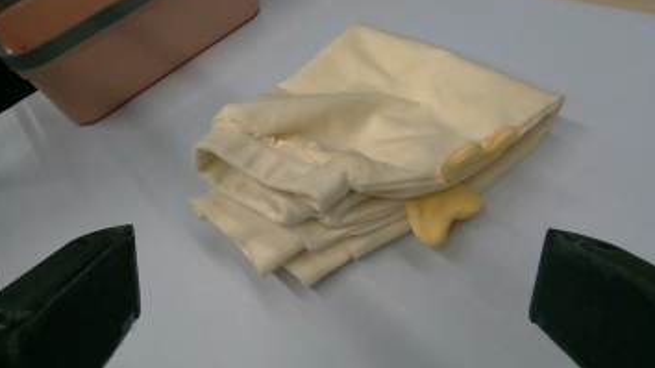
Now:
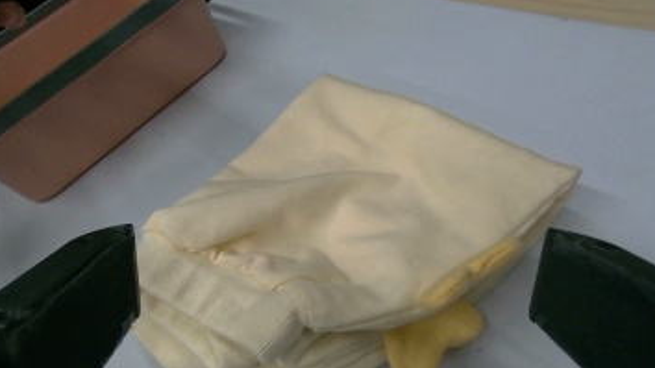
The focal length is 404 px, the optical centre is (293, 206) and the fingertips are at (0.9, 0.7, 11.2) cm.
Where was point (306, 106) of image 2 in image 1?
[343, 45]
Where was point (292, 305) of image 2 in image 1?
[343, 167]
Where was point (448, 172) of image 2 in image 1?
[461, 96]
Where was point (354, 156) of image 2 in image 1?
[382, 85]
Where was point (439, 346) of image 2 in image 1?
[449, 215]
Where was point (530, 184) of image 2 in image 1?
[525, 103]
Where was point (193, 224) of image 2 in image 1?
[259, 115]
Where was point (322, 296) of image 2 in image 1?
[366, 163]
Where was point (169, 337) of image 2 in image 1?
[233, 204]
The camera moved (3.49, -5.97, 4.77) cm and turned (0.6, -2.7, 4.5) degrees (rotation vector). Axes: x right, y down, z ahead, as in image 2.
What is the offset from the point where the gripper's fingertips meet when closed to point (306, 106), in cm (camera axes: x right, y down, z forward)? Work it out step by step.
Match in image 1: (343, 45)
Lens distortion: small
With the camera's turn undone = (343, 45) rotated by (-0.6, 2.7, -4.5) degrees = (349, 45)
Disparity in y = 45 - 106 = -61 px
Pixels from centre = 45 - 206 = -161 px
Depth = (focal length · move down - pixels from centre · move ahead) / disparity = (404 · (-5.97) - (-161) · 4.77) / (-61) = (-2411.88 - (-767.97)) / (-61) = -1643.91 / (-61) = 26.9 cm
Right of the camera = (x - centre x) · depth / focal length = (306 - 293) · 26.9 / 404 = 0.9 cm
Down from the camera = (y - centre y) · depth / focal length = (106 - 206) · 26.9 / 404 = -6.7 cm
From the fingertips = (right, down, depth) - fingertips = (0.9, -6.7, 26.9) - (0.9, 0.7, 11.2) = (0.0, -7.4, 15.7) cm
Would the fingertips close on that exact spot? no
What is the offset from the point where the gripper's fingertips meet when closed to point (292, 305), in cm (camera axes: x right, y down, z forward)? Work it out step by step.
Match in image 1: (343, 167)
Lens distortion: small
With the camera's turn undone = (343, 167) rotated by (-0.6, 2.7, -4.5) degrees = (359, 166)
Disparity in y = 166 - 305 = -139 px
Pixels from centre = 166 - 206 = -40 px
Depth = (focal length · move down - pixels from centre · move ahead) / disparity = (404 · (-5.97) - (-40) · 4.77) / (-139) = (-2411.88 - (-190.8)) / (-139) = -2221.08 / (-139) = 16.0 cm
Right of the camera = (x - centre x) · depth / focal length = (292 - 293) · 16.0 / 404 = 0.0 cm
Down from the camera = (y - centre y) · depth / focal length = (305 - 206) · 16.0 / 404 = 3.9 cm
From the fingertips = (right, down, depth) - fingertips = (0.0, 3.9, 16.0) - (0.9, 0.7, 11.2) = (-0.9, 3.2, 4.8) cm
Would the fingertips close on that exact spot? no
